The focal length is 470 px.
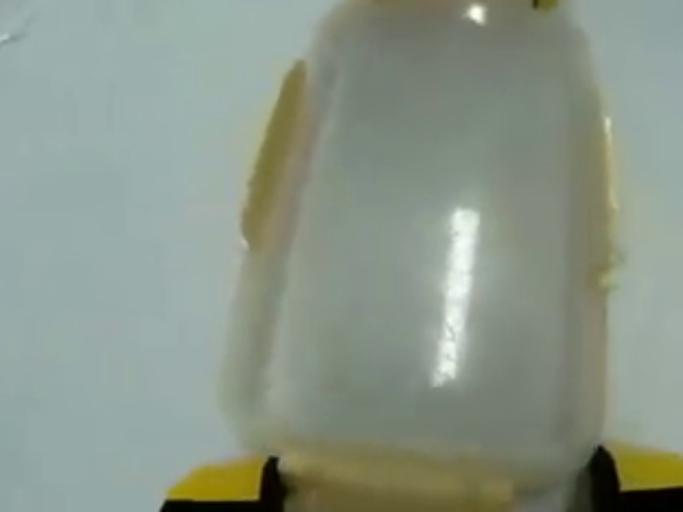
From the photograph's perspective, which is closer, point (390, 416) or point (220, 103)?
point (390, 416)

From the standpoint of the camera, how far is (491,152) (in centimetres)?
14.9

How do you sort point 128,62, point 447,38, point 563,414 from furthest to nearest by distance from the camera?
1. point 128,62
2. point 447,38
3. point 563,414

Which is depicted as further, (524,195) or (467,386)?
(524,195)

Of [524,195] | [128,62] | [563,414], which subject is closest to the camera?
[563,414]

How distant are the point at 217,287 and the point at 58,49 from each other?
21.4 centimetres

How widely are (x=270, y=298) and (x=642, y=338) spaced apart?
0.385 ft

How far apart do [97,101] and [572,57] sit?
221 mm

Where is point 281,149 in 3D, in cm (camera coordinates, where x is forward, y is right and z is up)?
(15.6, -2.1, 3.6)

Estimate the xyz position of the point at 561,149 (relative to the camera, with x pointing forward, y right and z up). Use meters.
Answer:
(0.144, 0.075, 0.037)

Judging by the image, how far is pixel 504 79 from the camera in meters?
0.16

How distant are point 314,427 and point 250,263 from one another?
5.6 centimetres

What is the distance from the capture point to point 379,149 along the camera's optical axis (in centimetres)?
15.3

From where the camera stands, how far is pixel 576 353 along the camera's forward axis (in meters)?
0.12

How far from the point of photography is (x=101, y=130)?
193mm

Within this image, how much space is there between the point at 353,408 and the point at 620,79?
0.16m

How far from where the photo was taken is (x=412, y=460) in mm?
114

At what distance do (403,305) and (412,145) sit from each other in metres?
0.06

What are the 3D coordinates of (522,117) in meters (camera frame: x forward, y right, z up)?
(0.152, 0.063, 0.050)

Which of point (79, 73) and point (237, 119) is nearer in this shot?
point (237, 119)

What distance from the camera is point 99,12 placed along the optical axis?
0.24 meters

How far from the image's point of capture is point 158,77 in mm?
197

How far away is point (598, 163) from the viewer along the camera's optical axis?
0.14 meters
